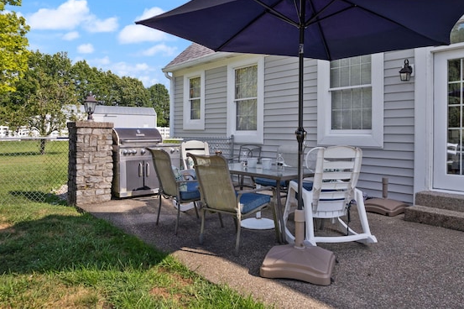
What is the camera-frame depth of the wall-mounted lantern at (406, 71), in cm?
445.3
